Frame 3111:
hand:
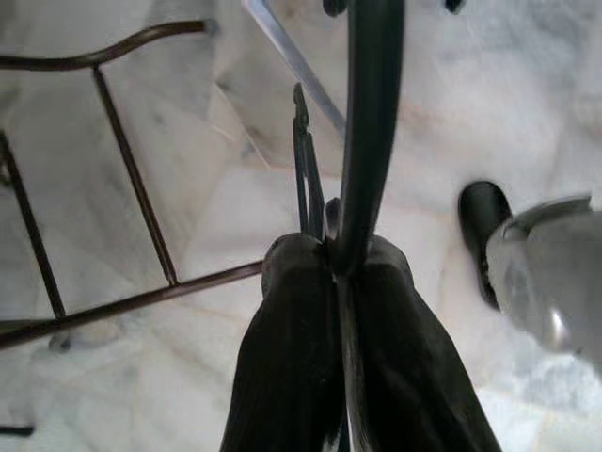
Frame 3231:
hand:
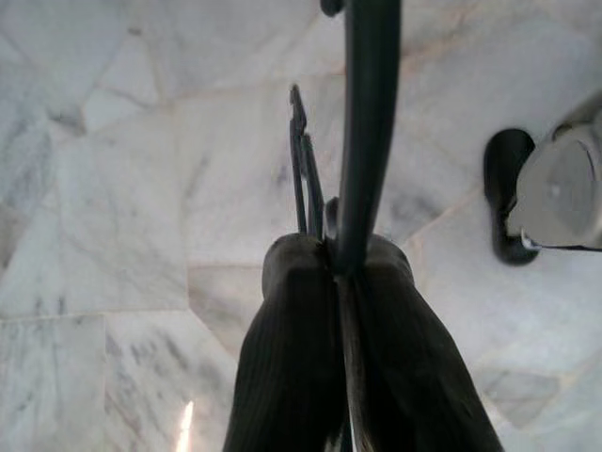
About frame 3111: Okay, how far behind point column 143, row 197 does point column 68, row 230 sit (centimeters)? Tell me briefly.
Close to 13.8 centimeters.

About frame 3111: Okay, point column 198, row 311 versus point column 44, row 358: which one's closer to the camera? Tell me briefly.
Point column 198, row 311, it seems.

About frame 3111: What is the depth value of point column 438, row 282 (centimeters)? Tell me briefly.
I'd estimate 60.1 centimeters.

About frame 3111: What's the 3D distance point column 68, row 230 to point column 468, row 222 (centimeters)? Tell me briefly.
Approximately 83.2 centimeters.

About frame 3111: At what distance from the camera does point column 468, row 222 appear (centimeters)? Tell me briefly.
The camera is 56.8 centimeters from point column 468, row 222.

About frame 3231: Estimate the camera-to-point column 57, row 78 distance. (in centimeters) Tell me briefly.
Approximately 85.2 centimeters.

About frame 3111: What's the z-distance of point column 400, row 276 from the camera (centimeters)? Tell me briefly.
Roughly 7.0 centimeters from the viewpoint.

